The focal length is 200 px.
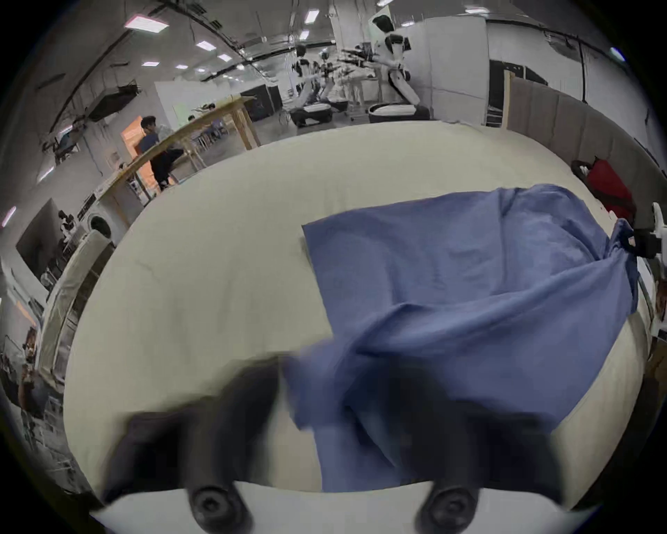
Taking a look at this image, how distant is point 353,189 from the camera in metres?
0.31

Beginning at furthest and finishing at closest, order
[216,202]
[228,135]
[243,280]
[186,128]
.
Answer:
[228,135] > [186,128] > [216,202] > [243,280]

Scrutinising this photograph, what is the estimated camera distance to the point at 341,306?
0.18 meters

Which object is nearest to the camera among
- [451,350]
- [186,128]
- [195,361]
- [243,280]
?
[451,350]

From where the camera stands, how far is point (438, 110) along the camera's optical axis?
6.695 feet

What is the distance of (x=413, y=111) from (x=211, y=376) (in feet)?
8.36

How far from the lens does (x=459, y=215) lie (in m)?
0.23

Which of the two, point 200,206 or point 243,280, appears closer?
point 243,280

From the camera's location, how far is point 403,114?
64.63 inches

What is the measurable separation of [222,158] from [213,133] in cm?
302.3

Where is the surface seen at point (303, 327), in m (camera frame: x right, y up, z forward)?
(-0.028, -0.055, 0.174)

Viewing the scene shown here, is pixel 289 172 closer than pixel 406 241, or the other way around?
pixel 406 241

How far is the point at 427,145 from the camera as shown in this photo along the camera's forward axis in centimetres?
42.8

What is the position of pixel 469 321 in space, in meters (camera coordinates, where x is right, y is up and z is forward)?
(0.090, -0.036, 0.108)

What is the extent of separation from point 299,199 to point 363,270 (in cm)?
19.3

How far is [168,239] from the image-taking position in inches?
13.81

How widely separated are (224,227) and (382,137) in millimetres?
508

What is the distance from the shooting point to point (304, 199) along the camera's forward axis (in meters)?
0.32

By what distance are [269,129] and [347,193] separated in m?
4.85

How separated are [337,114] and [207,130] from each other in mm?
3870

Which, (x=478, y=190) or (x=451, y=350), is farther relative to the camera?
(x=478, y=190)

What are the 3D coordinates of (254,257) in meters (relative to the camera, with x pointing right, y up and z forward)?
(-0.104, 0.014, 0.246)

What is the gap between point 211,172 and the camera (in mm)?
617
